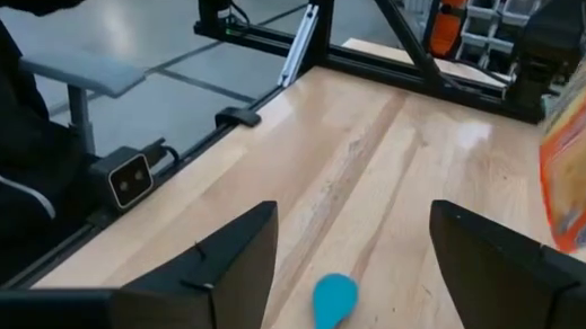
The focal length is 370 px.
Query: Does the point at (495,97) lie beyond 0.2 m of the camera?
Result: yes
Query: What distance separates the point at (58,198) from the camera?
Result: The depth is 0.640 m.
Query: Work out how far the point at (306,142) is from the point at (455,7).
Result: Roughly 2.273 m in a straight line.
Query: Which is at less depth: the point at (444,14) or the point at (60,186)?
Result: That would be the point at (60,186).
Query: If you stretched a string from the point at (60,186) straight to the point at (444,14), how long would it be?
Result: Estimated: 2.430 m.
Query: what's the gap in depth from the point at (306,142) to the point at (455,7)
Result: The point at (455,7) sits 1.765 m further back.
